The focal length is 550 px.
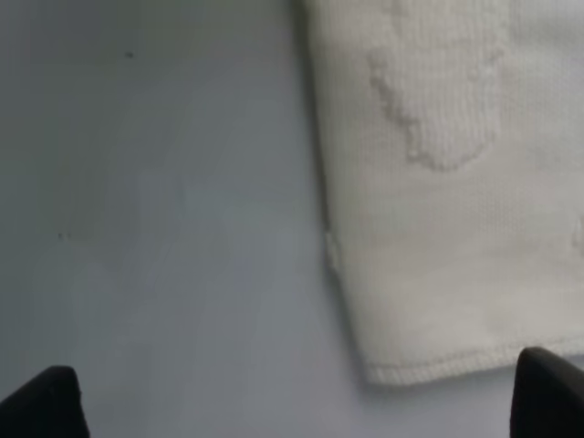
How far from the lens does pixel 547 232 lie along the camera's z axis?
0.148 m

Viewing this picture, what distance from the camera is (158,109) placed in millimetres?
139

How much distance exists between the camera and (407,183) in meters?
0.134

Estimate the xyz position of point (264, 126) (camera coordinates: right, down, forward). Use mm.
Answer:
(-7, -24, 139)

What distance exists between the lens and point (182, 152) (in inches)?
5.61

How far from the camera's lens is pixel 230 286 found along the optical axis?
15.3 cm

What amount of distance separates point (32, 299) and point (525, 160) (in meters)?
0.137

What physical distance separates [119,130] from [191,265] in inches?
1.57

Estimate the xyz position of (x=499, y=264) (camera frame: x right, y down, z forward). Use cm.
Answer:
(5.4, 1.1, 14.7)

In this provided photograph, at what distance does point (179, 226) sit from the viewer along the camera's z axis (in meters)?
0.148

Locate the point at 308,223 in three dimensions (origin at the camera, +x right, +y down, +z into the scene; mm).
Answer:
(4, 1, 145)

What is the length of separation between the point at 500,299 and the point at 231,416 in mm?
84

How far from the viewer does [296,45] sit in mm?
132

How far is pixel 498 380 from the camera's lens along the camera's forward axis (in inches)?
6.25

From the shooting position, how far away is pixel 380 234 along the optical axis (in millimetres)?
138

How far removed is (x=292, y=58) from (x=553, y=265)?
8.8 centimetres

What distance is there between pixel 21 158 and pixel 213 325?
0.218 feet

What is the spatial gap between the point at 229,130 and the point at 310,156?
0.021 meters
